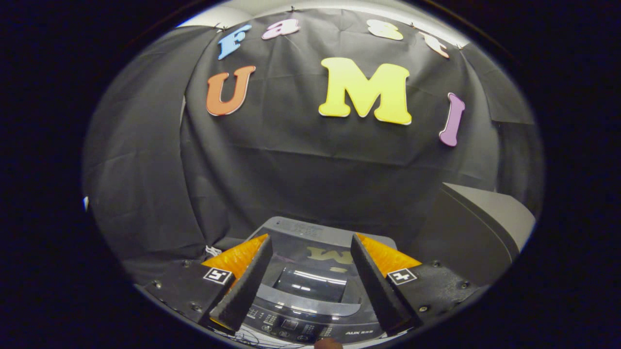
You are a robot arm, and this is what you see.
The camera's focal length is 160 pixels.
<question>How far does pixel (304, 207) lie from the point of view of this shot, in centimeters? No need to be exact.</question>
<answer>71</answer>
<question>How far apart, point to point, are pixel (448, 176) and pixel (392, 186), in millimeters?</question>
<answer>320</answer>
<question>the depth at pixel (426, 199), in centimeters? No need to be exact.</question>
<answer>60</answer>
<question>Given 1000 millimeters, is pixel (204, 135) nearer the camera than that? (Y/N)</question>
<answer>Y</answer>
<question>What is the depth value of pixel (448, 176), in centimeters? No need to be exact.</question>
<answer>54</answer>
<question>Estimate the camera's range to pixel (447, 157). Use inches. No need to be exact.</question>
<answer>20</answer>
